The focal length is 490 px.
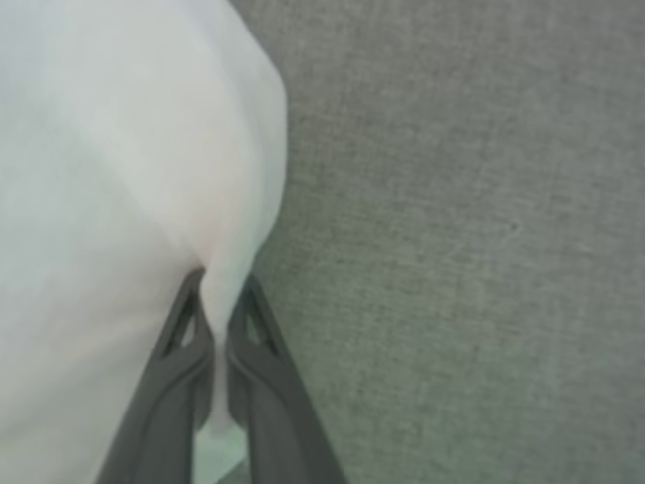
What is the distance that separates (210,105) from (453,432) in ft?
0.28

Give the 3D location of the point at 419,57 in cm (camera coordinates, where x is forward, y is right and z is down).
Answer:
(11.0, 2.0, -3.9)

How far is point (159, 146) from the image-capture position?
93 millimetres

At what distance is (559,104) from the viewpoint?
12.1cm

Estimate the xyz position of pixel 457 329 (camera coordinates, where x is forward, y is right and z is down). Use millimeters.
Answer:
(111, 28, 19)

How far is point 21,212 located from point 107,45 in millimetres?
38

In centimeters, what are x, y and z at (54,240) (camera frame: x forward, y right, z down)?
(8.8, -5.3, -0.1)

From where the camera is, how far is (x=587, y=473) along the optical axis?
0.397 feet

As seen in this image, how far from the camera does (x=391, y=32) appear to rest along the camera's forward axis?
4.28 inches

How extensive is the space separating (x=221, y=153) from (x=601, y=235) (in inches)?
3.51

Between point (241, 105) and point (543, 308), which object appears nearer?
point (241, 105)

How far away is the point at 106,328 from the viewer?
0.09 metres

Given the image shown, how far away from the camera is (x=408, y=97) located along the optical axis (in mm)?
109

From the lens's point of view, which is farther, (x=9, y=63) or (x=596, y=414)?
(x=596, y=414)

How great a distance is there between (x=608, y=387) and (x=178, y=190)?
0.11 metres

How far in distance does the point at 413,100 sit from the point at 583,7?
49 mm

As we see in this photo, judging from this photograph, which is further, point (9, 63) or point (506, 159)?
point (506, 159)

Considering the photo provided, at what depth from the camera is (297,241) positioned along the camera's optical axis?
0.329 ft

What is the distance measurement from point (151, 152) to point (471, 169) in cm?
6.8

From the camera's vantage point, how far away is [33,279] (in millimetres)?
87

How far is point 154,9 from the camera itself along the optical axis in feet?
0.30
